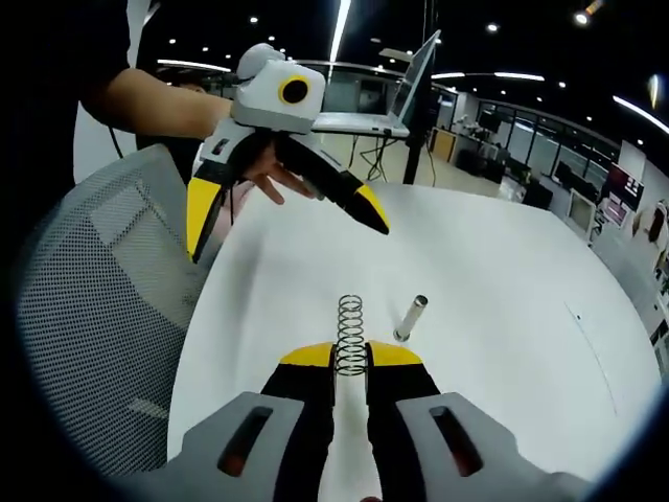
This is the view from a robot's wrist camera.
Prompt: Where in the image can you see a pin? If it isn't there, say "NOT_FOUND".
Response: [412, 317]

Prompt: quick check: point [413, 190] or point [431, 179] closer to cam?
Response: point [413, 190]

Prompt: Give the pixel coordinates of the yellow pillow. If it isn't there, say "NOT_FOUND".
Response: NOT_FOUND

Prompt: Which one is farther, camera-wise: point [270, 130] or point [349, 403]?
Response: point [270, 130]

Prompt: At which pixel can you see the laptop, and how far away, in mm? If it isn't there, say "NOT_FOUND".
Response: [412, 83], 347 mm

